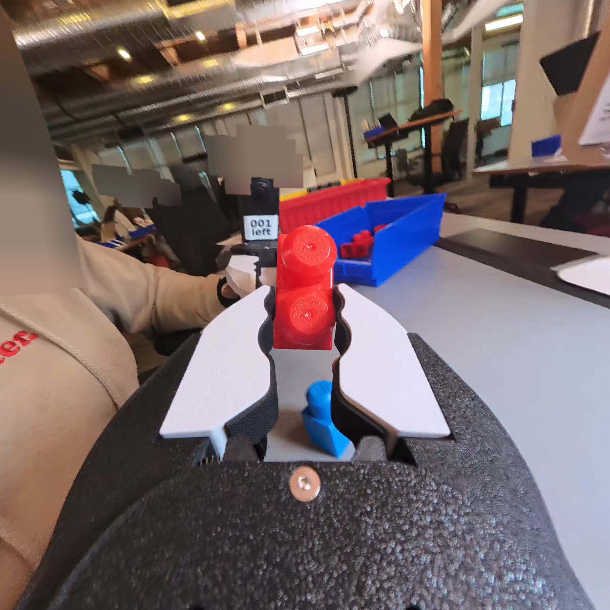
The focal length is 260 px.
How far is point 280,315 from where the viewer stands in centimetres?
12.2

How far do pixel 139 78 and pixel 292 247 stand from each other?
6012 millimetres

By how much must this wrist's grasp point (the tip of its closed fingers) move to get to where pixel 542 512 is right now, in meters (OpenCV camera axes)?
(0.046, 0.048, -0.095)

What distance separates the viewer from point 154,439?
2.40 inches

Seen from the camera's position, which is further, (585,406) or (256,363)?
(585,406)

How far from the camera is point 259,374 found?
3.06 inches

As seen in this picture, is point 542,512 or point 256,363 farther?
point 256,363

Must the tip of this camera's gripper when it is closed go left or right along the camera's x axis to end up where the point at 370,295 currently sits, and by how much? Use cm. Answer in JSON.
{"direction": "right", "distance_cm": 11.6}

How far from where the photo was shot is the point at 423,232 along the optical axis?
534 mm

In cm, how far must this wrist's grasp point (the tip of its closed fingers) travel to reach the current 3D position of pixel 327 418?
11.6

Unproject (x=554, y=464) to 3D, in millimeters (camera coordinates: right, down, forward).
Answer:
(171, 109, 176)

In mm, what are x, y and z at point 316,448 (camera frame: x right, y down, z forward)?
(10, 126, 225)

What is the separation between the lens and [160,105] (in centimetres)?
470.0

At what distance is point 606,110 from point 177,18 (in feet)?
12.55

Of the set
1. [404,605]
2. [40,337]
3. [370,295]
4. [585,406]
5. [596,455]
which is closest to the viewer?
[404,605]

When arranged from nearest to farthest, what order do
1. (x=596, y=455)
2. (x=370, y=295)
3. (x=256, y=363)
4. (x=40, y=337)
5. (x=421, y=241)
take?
(x=256, y=363)
(x=596, y=455)
(x=40, y=337)
(x=370, y=295)
(x=421, y=241)

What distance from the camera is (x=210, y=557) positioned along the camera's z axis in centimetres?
4.1

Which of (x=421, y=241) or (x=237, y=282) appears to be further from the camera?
(x=421, y=241)

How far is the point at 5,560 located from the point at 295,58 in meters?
6.50

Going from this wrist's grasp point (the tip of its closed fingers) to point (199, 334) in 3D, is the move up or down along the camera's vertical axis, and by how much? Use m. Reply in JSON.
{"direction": "down", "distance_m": 0.019}

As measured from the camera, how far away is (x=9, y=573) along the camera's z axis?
0.524ft

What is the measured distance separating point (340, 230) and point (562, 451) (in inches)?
22.20

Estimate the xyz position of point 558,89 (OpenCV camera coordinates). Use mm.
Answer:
(1433, -1216, 1445)

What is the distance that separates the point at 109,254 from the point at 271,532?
0.46 meters

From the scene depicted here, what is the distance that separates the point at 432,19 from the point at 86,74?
16.145 feet

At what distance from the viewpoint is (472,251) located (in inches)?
20.13

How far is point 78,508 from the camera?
1.95 inches
